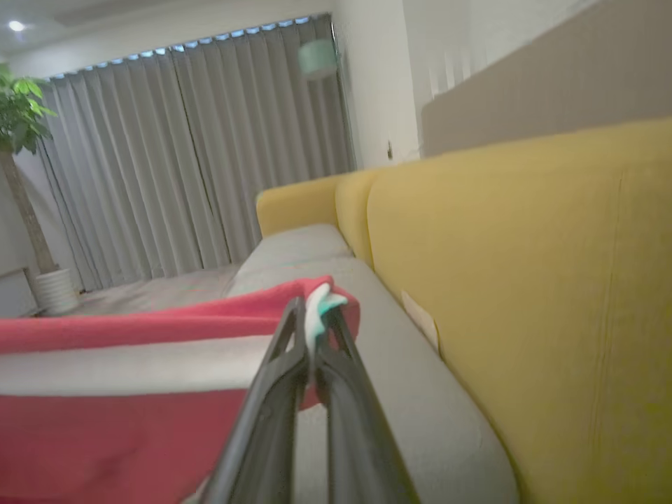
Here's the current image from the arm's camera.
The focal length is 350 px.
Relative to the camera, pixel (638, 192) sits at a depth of 31 centimeters.
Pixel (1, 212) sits 260 centimeters from the camera.
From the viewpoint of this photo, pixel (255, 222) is 351 centimeters away.
